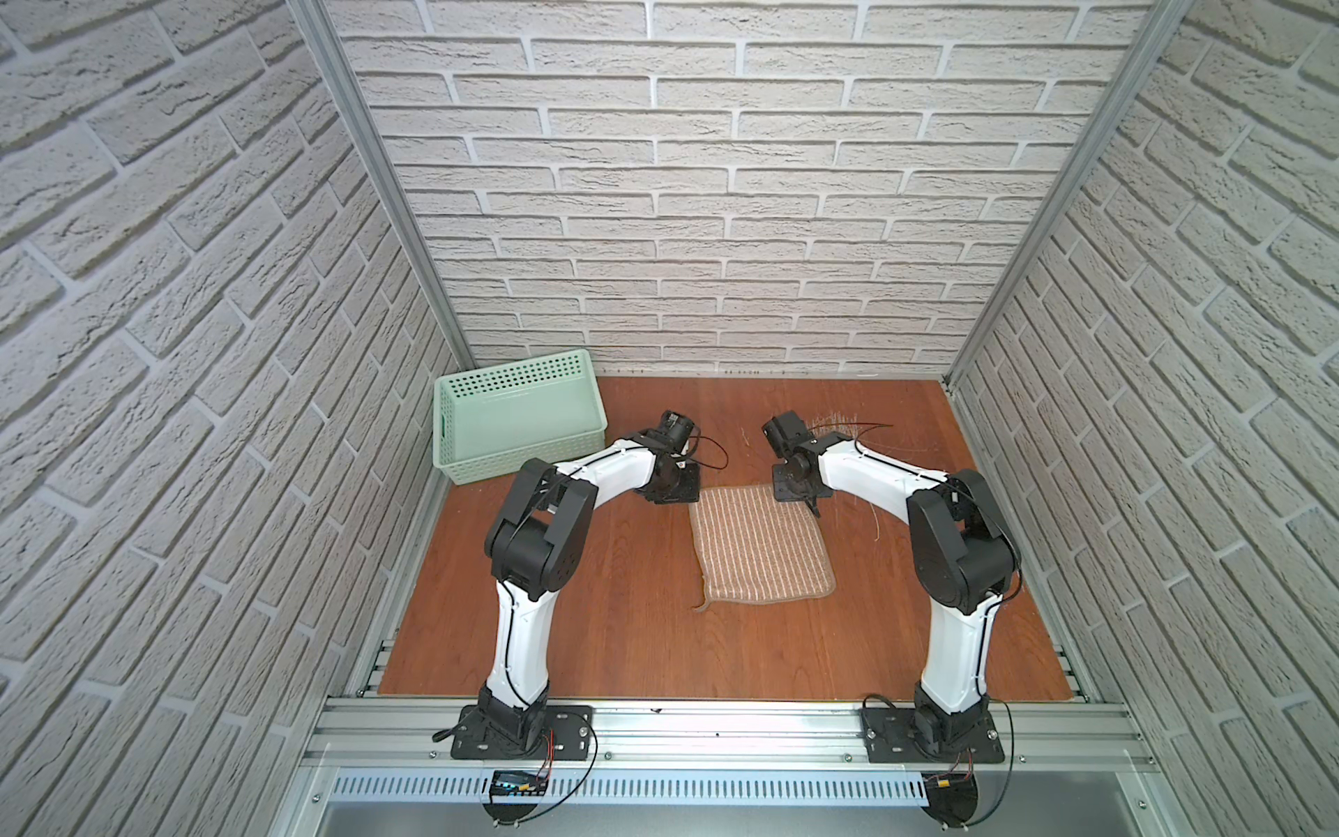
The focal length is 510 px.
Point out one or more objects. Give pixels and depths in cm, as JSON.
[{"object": "mint green perforated plastic basket", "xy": [481, 422], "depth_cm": 115.8}, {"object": "aluminium mounting rail", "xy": [715, 745], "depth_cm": 75.7}]
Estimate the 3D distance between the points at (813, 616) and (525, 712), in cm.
48.6
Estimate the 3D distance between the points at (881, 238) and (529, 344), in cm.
80.9
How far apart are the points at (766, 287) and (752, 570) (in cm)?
58.4
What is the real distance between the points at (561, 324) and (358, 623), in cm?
69.6
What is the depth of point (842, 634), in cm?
85.1
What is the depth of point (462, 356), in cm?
119.3
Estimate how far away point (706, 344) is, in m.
1.203
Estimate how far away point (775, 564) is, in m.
0.925
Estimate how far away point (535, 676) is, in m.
0.644
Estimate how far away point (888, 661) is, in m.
0.829
